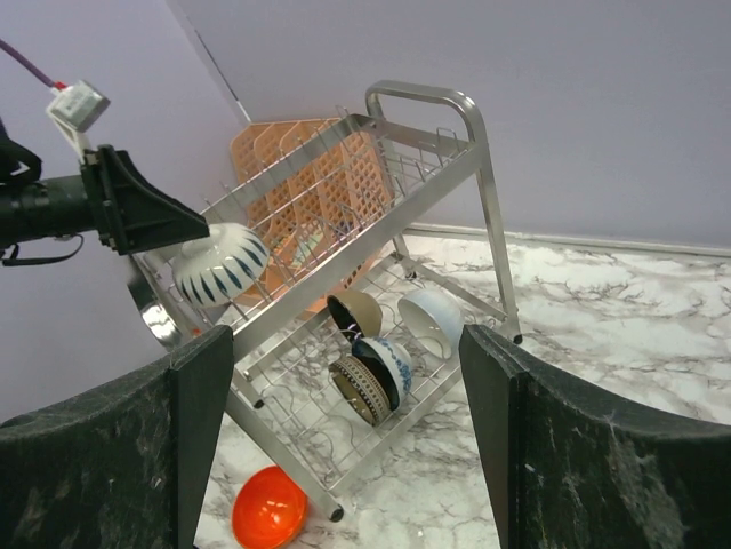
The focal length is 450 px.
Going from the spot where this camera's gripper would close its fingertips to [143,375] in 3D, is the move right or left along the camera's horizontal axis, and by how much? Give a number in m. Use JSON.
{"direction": "left", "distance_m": 0.043}

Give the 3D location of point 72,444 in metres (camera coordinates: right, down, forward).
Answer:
(-0.043, 0.025, 0.065)

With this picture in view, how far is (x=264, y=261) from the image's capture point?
1.581ft

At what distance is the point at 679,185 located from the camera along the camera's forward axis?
697mm

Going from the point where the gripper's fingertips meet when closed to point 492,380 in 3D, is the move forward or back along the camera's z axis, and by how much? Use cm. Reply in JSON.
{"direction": "back", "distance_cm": 3.6}

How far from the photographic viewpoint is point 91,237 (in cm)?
81.4

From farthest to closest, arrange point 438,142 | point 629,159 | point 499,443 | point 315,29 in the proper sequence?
point 315,29, point 629,159, point 438,142, point 499,443

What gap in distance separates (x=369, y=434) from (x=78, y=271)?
59.2 centimetres

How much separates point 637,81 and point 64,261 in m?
0.958

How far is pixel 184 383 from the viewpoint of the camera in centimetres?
10.6

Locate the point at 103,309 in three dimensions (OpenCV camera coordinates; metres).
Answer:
(-0.502, 0.062, 0.847)

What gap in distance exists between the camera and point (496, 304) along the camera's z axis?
2.623ft

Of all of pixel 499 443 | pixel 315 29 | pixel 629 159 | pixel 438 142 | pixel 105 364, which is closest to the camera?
pixel 499 443

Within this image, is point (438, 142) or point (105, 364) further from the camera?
point (105, 364)

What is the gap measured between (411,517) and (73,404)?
1.983ft

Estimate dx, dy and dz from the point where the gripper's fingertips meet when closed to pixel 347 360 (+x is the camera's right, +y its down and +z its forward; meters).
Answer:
(-0.021, 0.100, 0.484)

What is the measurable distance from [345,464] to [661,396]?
1.493 ft

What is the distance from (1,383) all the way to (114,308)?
0.209 m

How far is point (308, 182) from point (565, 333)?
61.4 centimetres

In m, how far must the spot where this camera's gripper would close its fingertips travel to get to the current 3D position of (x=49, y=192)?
0.399

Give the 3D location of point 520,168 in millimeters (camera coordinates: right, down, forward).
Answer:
(276, -195, 810)

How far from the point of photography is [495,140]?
793mm

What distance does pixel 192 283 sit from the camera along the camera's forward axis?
0.464m

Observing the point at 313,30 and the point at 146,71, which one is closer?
the point at 313,30

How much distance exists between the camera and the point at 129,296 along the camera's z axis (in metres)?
0.886

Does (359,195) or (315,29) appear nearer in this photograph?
(315,29)

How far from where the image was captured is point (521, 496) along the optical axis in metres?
0.095
